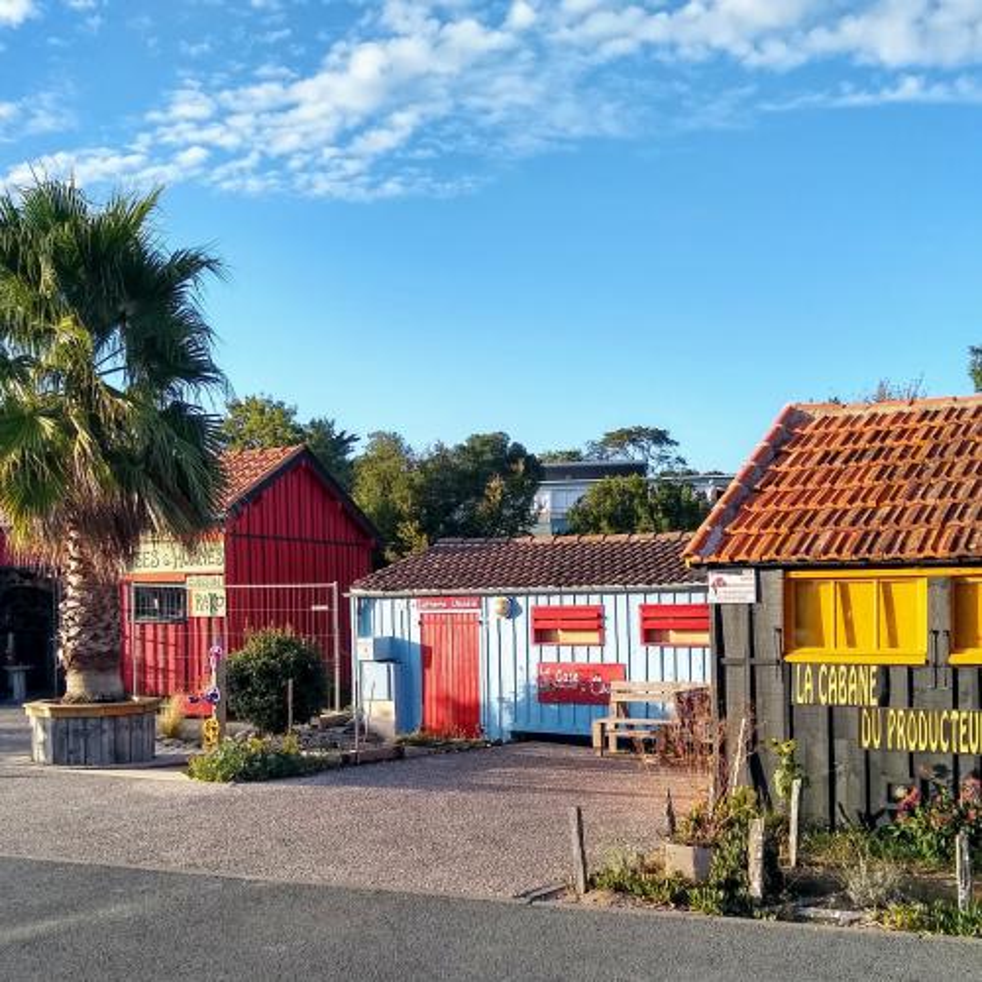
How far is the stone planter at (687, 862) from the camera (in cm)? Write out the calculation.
Endpoints: (663, 862), (712, 862)
Physical span ≈ 33.8 cm
Span in pixels = 712 - 663 = 49 px
Focal length ≈ 1370 px
Distance = focal length · physical span / span in pixels = 1370 · 33.8 / 49 = 945.0 cm
